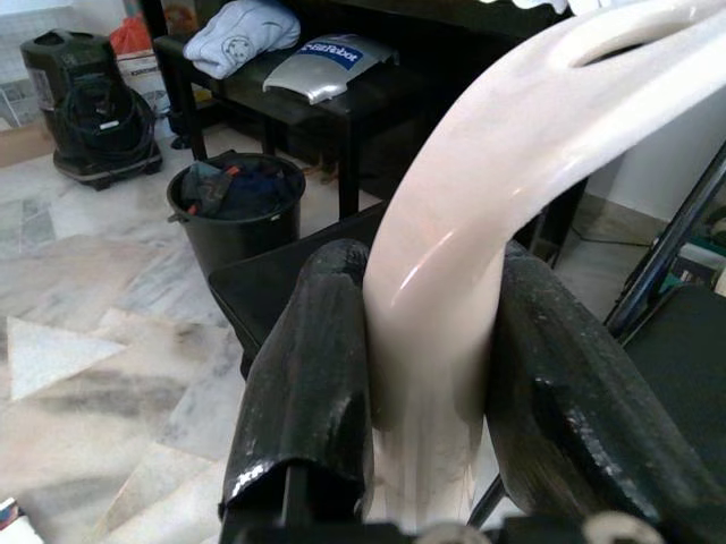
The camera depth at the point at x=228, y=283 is 779 mm.
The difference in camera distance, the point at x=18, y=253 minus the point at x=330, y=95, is 359 mm.
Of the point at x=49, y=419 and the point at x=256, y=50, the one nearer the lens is the point at x=49, y=419.
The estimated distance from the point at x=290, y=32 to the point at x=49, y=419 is 934 mm.
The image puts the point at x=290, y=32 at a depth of 1017 mm.
